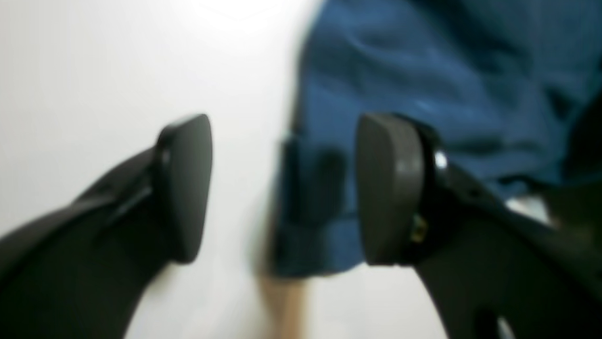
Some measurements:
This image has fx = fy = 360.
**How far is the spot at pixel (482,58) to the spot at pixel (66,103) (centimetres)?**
My estimate is 17.6 cm.

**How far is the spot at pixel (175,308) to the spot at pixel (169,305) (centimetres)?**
My estimate is 0.3 cm.

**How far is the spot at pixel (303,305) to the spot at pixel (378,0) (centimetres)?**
My estimate is 13.2 cm.

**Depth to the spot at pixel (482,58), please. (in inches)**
It's 6.7 in away.

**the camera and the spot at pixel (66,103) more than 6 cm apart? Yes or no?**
yes

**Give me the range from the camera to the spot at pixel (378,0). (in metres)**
0.150 m from the camera.

